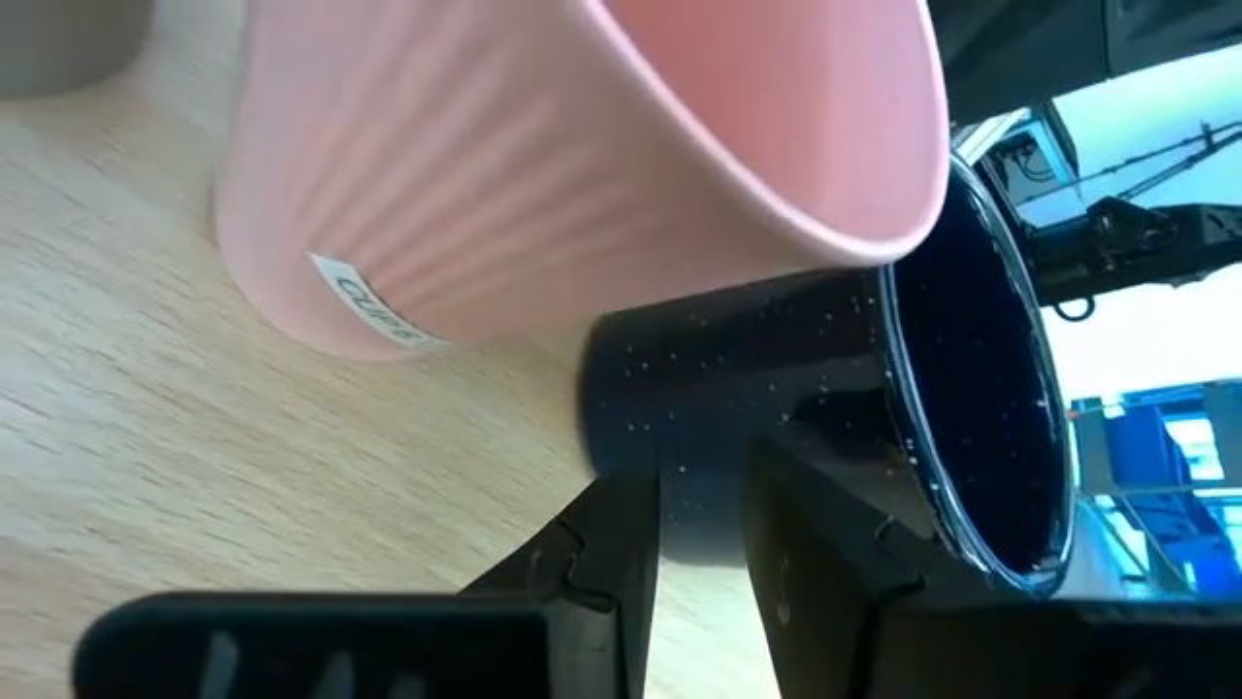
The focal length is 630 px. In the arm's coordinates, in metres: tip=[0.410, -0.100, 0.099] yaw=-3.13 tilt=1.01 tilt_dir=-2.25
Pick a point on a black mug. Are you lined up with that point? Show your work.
Black mug: pixel (882, 366)
Where the gripper would land if lowered vertically: (505, 497)
Gap right in the picture: about 0.020 m
Gap up in the picture: about 0.016 m
Picture right, in the arm's axes = (cos(yaw), sin(yaw)) = (cos(-3.13), sin(-3.13)) = (-1.000, -0.012)
Picture up, in the arm's axes = (-sin(yaw), cos(yaw)) = (0.012, -1.000)
Move = gap right * picture right + gap up * picture up = 0.020 * (-1.000, -0.012) + 0.016 * (0.012, -1.000) = (-0.020, -0.016) m
New position = tip + move = (0.410, -0.100) + (-0.020, -0.016) = (0.390, -0.116) m
Length of the move = sqrt((-0.020)^2 + (-0.016)^2) = 0.026 m
Lined up (within 0.02 m)? 0.026 >= 0.02, so no
